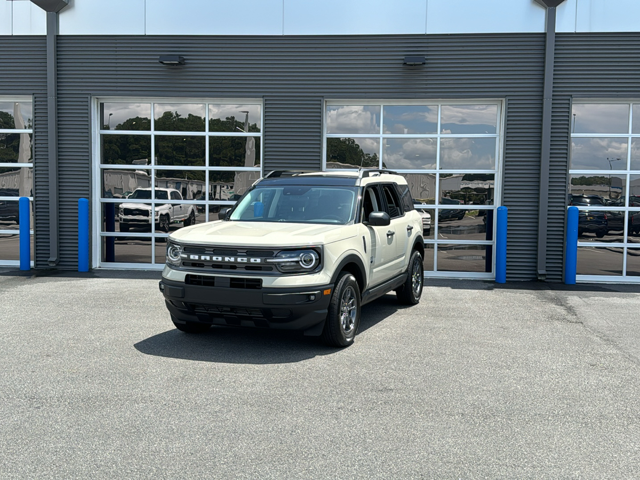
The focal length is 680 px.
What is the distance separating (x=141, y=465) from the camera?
4.09 meters

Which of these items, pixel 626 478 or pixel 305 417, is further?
pixel 305 417

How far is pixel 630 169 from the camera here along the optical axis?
41.5 feet

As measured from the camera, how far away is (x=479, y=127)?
12.9 m

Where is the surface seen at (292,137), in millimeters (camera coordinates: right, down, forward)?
(-526, -1965, 13017)

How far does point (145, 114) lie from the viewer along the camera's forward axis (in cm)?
1349

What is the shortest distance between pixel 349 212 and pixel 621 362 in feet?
10.7

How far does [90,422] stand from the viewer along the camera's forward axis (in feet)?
15.8

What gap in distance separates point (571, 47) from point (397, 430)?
995 centimetres

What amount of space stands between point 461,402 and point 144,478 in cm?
258

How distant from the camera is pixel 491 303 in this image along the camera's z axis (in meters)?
10.2

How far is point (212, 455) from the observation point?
13.9 feet

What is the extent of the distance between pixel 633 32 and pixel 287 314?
9.43m

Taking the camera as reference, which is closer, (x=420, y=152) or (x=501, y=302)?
(x=501, y=302)

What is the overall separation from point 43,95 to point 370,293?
878 centimetres

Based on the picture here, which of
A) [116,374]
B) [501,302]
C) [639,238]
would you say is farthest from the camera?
[639,238]

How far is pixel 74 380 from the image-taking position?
583 centimetres

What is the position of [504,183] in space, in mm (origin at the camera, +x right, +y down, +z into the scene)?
(3420, -1041, 12581)

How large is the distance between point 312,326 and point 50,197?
842 cm

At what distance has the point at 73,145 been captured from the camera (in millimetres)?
13312

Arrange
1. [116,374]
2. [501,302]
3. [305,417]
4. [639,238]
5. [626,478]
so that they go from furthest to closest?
[639,238], [501,302], [116,374], [305,417], [626,478]

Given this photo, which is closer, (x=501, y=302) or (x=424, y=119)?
(x=501, y=302)

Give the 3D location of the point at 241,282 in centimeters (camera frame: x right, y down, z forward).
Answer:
(-77, 42, 668)
